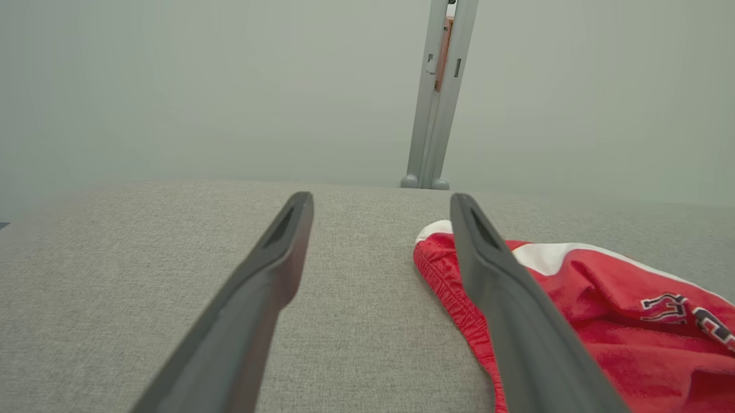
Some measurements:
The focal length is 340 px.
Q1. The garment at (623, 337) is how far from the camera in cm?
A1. About 19.3 centimetres

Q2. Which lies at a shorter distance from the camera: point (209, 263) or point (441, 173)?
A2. Point (209, 263)

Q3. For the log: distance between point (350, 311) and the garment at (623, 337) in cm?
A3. About 17.3 centimetres

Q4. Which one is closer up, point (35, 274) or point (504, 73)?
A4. Point (35, 274)

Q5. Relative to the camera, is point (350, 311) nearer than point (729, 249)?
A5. Yes

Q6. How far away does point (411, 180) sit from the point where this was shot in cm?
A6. About 77.6 centimetres

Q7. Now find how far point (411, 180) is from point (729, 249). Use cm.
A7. About 52.3 centimetres

